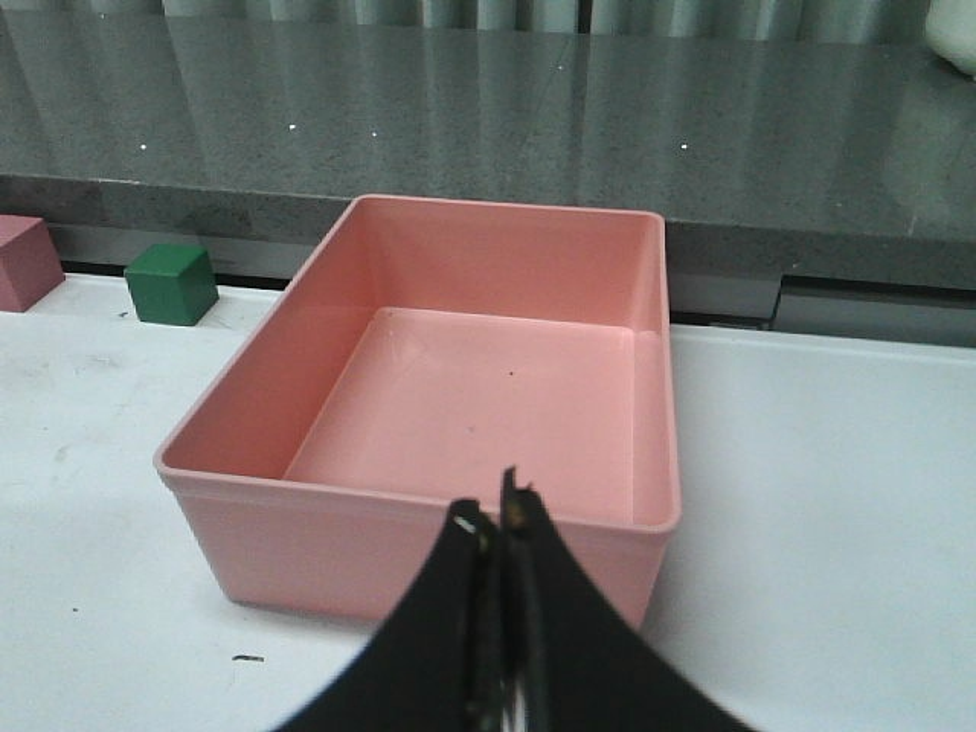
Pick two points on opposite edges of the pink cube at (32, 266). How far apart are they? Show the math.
Actual size ≈ 7.3 cm
Opposite edges: (32, 218), (32, 304)
Apparent size = 304 - 218 = 86 px
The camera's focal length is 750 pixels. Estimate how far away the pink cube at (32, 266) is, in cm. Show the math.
Distance from the camera = focal length * actual size / apparent size = 750 * 7.3 / 86 = 63.7 cm
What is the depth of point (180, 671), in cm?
37.2
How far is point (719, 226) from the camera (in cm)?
57.2
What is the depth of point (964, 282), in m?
0.560
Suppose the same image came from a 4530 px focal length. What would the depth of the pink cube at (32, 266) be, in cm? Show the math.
Distance from the camera = focal length * actual size / apparent size = 4530 * 7.3 / 86 = 384.5 cm
